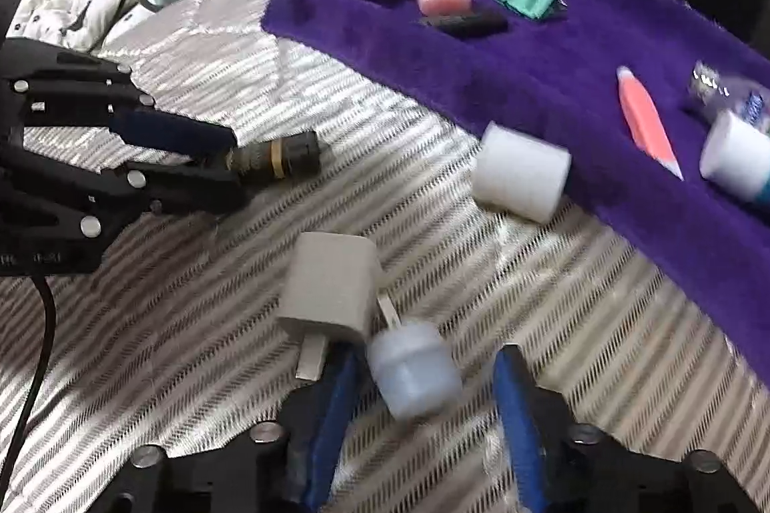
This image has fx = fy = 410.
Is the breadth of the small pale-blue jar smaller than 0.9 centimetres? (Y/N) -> N
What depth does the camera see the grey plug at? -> About 11.2 centimetres.
